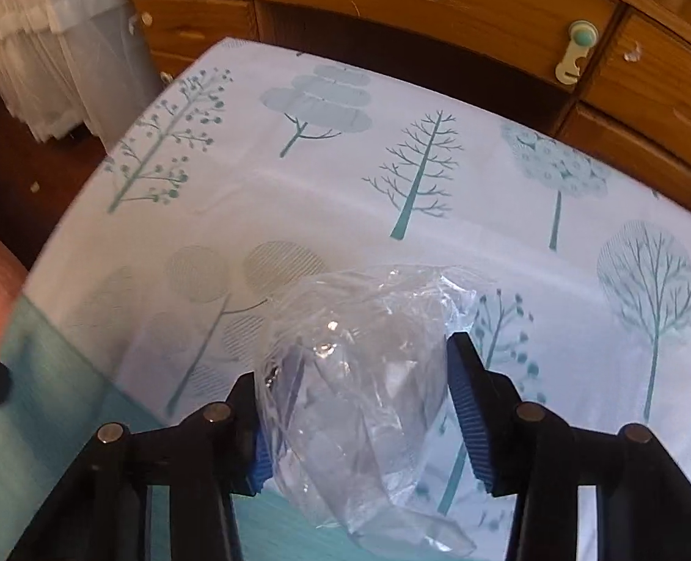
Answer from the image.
**Question:** Which is the far one, the surface at (153,245) or the surface at (608,49)?
**Answer:** surface at (608,49)

**Question:** Measure the straight-line distance from the surface at (537,509) to the surface at (144,93). Answer in millimeters. No need to be exact. Leave out the unit.
**Answer:** 1092

**Question:** Does the camera see the surface at (71,135) at a greater distance than the surface at (537,509)?
**Answer:** Yes.

**Question:** Quick sanity check: the surface at (144,93) more than 600 millimetres out from the camera?
**Answer:** Yes.

**Question:** What's the range from the camera to the surface at (444,463) (millimeters)? No need to be exact. Leave out the unit.
**Answer:** 140

